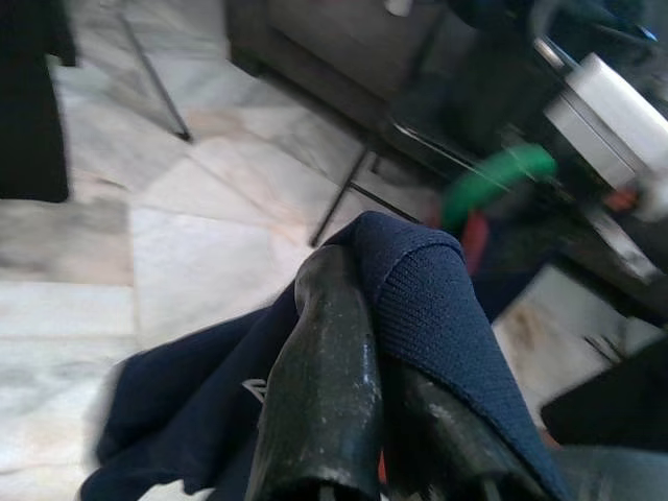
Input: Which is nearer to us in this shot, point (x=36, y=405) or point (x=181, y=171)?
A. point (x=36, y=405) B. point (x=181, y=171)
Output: A.
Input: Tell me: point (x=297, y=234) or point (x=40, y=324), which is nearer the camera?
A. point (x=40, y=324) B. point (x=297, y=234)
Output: A.
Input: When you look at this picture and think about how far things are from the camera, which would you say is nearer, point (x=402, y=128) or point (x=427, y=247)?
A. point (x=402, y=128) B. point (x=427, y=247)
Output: B.
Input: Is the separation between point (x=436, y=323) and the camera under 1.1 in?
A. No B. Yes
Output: A.
